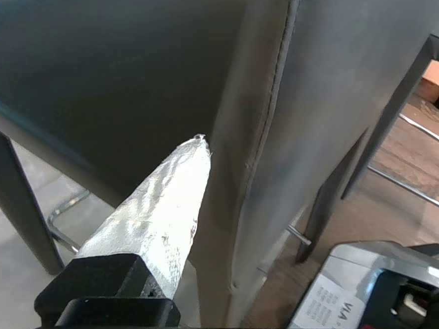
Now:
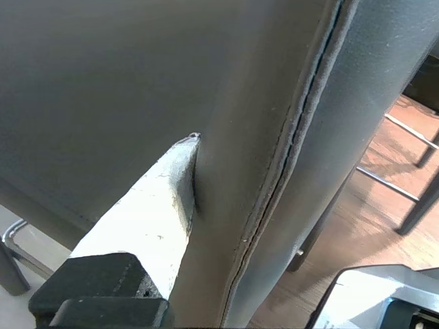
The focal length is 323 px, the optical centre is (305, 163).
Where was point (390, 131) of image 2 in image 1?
[434, 150]
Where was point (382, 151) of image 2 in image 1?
[429, 171]
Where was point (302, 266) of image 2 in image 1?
hidden
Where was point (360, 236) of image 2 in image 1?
hidden
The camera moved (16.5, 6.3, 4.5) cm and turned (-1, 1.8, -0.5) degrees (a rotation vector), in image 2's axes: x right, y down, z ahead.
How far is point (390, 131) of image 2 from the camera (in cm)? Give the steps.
In image 1: (434, 150)
Lens distortion: small
With the camera's turn undone = (434, 150) rotated by (1, -1.8, 0.5) degrees = (423, 146)
Disparity in x = 423 − 390 = 33 px
Pixels from centre = 423 − 305 = 118 px
Depth = (focal length × move right − pixels from centre × move ahead) ÷ disparity = (323 × 16.5 − 118 × 4.5) ÷ 33 = (5329.5 − 531) ÷ 33 = 4798.5 ÷ 33 = 145.4 cm
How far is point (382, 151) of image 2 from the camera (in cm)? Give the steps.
In image 1: (429, 171)
Lens distortion: small
With the camera's turn undone = (429, 171) rotated by (1, -1.8, 0.5) degrees = (417, 166)
Disparity in x = 417 − 382 = 35 px
Pixels from centre = 417 − 305 = 112 px
Depth = (focal length × move right − pixels from centre × move ahead) ÷ disparity = (323 × 16.5 − 112 × 4.5) ÷ 35 = (5329.5 − 504) ÷ 35 = 4825.5 ÷ 35 = 137.9 cm
